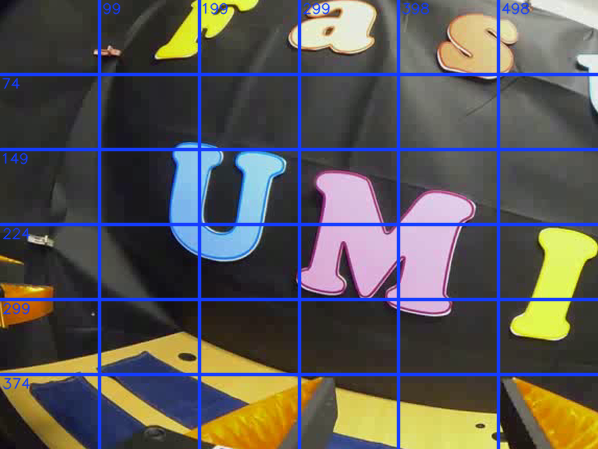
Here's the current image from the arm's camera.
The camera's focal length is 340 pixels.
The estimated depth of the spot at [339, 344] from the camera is 76.7 cm.
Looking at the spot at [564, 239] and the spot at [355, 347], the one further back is the spot at [355, 347].
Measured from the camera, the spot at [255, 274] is 82.5 cm away.
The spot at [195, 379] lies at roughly 74.2 cm from the camera.
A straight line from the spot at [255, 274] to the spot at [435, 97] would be 63.2 cm long.
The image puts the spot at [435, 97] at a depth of 64.0 cm.
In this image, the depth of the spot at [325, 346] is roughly 78.5 cm.
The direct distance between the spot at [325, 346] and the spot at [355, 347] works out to 7.9 cm.
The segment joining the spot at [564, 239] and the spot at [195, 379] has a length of 95.4 cm.
